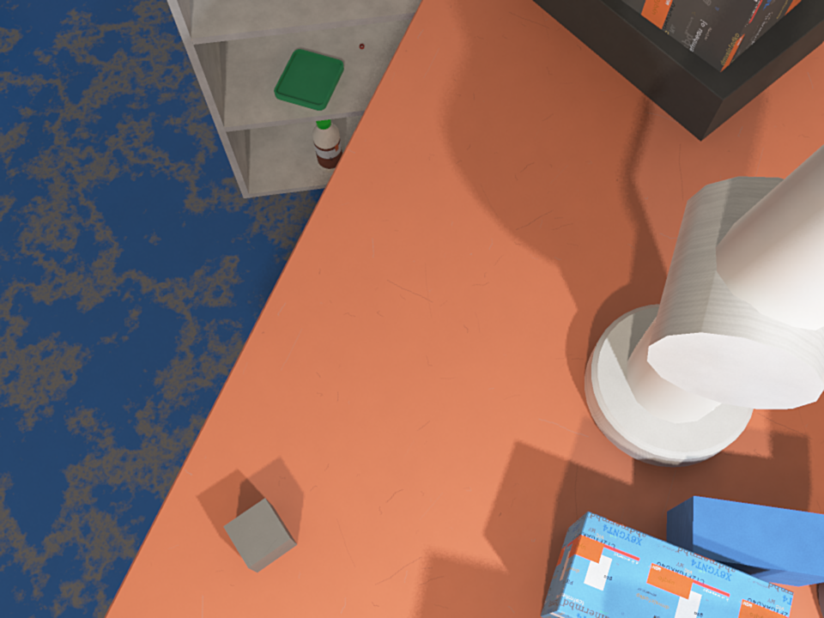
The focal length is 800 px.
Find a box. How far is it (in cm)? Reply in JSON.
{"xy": [650, 579], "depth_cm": 50.0}
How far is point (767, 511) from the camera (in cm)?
52.9
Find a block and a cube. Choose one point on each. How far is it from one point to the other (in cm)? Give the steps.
Block: pixel (752, 538), depth ≈ 52.3 cm
Cube: pixel (260, 536), depth ≈ 55.4 cm
Offset across the image ≈ 32.6 cm
Depth offset = 55.4 - 52.3 = 3.1 cm
Distance = sqrt(offset across the image^2 + depth offset^2) = sqrt(32.6^2 + 3.1^2) = 32.7 cm
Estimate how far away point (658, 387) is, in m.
0.546
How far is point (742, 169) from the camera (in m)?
0.708
